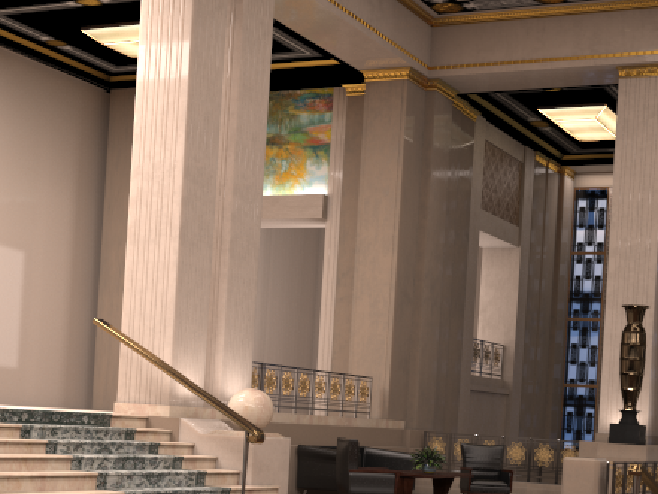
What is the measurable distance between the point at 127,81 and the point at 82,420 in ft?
32.8

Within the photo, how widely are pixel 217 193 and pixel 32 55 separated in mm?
6491

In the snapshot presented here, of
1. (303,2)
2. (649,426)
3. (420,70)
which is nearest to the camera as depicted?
(303,2)

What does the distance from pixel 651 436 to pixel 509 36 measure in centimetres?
626

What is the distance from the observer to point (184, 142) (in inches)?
580

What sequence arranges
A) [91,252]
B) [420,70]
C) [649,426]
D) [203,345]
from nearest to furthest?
1. [203,345]
2. [649,426]
3. [420,70]
4. [91,252]

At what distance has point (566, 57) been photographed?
64.0 feet

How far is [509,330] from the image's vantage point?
24.5 metres

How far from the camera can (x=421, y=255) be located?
20.3 metres

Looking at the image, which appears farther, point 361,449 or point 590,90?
point 590,90

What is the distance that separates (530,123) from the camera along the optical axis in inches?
934

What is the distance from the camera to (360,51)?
19376 millimetres

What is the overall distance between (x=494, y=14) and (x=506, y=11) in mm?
196

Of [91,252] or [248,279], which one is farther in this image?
[91,252]

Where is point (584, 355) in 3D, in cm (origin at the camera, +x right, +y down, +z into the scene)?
(515, 220, 2640)

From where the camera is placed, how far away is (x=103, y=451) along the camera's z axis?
1269cm

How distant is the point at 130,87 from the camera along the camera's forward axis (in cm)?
2236

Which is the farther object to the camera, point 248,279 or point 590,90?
point 590,90

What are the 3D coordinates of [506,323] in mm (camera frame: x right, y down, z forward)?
(3318, 1426, 24533)

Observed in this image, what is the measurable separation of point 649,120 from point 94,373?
32.1 feet

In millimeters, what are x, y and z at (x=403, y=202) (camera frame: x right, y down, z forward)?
(1120, -651, 19927)

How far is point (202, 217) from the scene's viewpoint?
15.0 meters

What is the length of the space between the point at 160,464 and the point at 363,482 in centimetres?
293
